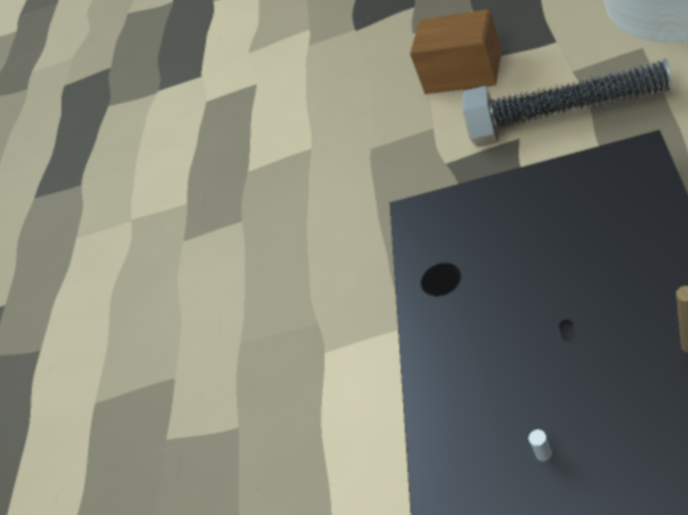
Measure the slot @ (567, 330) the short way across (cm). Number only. 0.5
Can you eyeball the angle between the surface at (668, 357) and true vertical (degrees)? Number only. 90
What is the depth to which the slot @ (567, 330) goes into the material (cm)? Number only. 0.3
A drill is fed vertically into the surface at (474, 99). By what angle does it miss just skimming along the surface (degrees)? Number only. 90
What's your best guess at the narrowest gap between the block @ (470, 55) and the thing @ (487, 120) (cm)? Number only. 2.2
